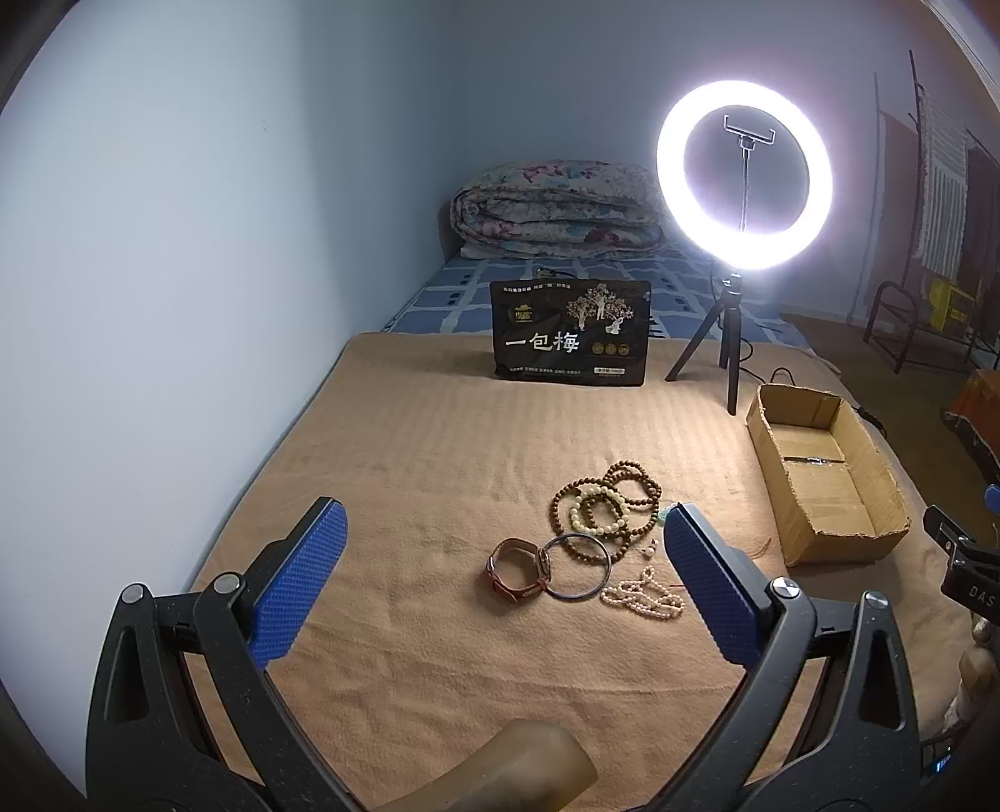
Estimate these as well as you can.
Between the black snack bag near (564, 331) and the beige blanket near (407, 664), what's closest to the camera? The beige blanket, it seems.
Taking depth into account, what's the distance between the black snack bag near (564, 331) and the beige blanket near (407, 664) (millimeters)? The distance is about 479 millimeters.
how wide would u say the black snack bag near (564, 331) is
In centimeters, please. About 15.7 centimeters, judging by the image.
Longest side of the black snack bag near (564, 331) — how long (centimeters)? I make the black snack bag near (564, 331) about 23.3 centimeters.
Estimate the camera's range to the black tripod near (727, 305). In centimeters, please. That's 48.7 centimeters.
